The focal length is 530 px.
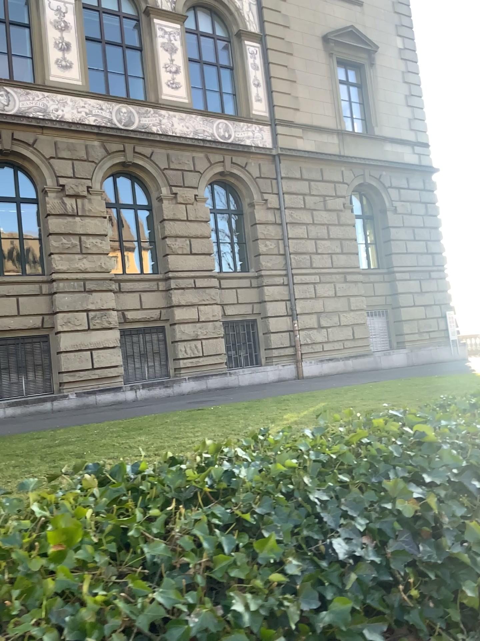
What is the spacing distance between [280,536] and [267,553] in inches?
2.7

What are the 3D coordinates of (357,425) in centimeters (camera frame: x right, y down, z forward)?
(40, 38, 179)

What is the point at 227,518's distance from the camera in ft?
4.03

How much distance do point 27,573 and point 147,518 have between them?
295 mm

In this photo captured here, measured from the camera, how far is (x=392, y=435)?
166cm

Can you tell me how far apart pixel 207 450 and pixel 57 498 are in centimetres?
45

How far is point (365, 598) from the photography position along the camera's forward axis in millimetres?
1072

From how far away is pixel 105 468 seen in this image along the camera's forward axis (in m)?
1.50

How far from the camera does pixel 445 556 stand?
1206 millimetres

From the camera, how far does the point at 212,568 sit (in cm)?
109

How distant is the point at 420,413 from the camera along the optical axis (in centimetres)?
197

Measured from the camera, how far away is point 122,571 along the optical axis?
106cm

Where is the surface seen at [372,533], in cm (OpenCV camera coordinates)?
(31, 51, 123)

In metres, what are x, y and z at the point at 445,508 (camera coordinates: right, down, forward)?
(0.52, 0.49, 1.32)

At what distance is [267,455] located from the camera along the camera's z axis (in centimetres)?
155
